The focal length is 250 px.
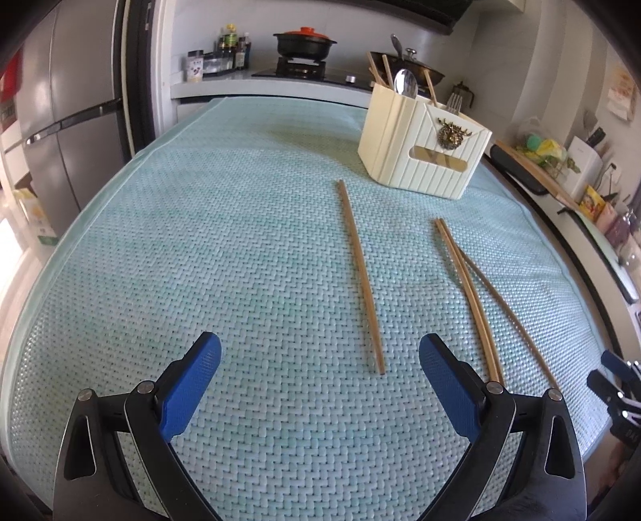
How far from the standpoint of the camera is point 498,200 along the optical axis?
14.68 inches

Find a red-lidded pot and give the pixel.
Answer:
[305, 40]

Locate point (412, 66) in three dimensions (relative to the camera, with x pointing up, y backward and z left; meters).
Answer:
(0.721, -0.632, -0.339)

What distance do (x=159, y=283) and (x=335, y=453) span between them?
0.167m

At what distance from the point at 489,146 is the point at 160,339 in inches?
35.36

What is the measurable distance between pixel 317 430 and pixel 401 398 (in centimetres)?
5.6

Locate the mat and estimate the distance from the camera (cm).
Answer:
(200, 241), 19.5 cm

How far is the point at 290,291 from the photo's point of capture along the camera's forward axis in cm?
17.8

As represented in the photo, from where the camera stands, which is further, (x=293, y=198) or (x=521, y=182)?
(x=521, y=182)

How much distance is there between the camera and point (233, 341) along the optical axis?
0.472ft

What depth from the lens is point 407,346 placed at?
0.525ft

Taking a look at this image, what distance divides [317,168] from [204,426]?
1.002 ft

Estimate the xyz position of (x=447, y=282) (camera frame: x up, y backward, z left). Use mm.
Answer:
(-16, -204, -117)

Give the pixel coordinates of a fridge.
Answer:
[60,120]

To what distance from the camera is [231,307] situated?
160 mm

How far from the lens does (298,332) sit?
156 millimetres

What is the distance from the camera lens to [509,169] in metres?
0.506

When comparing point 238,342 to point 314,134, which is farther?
point 314,134

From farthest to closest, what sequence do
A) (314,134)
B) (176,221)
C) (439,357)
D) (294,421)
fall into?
1. (314,134)
2. (176,221)
3. (294,421)
4. (439,357)

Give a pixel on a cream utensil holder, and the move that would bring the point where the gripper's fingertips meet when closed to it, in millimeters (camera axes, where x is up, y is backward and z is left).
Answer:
[425, 150], offset (179, -137, -135)

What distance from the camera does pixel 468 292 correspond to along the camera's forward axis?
196mm
